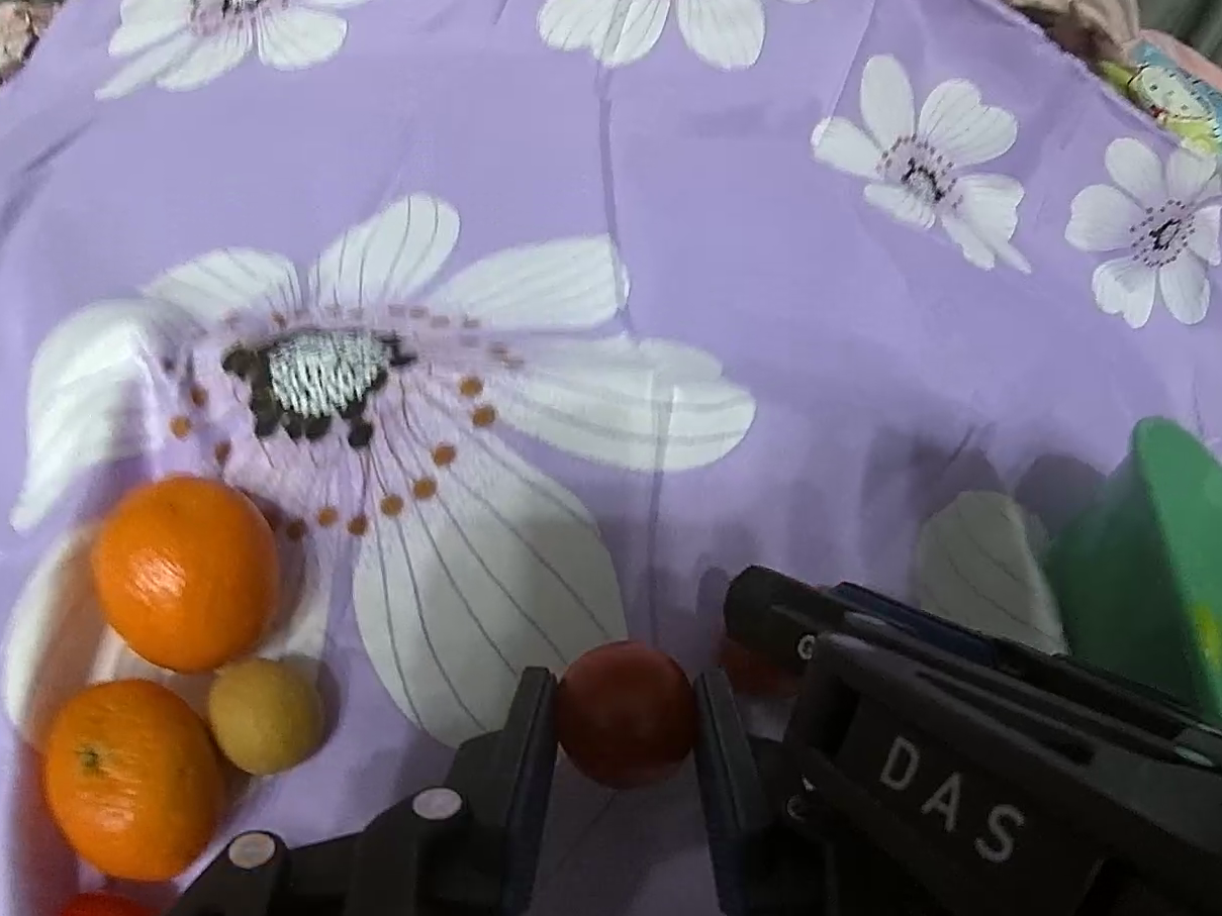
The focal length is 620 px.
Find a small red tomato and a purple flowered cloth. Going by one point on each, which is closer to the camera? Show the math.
Small red tomato: pixel (625, 725), depth ≈ 10.6 cm
Purple flowered cloth: pixel (732, 225), depth ≈ 28.1 cm
Comparison: 10.6 < 28.1
Closer to the camera: small red tomato
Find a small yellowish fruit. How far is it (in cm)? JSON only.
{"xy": [267, 717], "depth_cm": 10.7}
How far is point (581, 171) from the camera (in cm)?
27.3
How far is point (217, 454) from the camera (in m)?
0.14
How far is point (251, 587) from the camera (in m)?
0.12
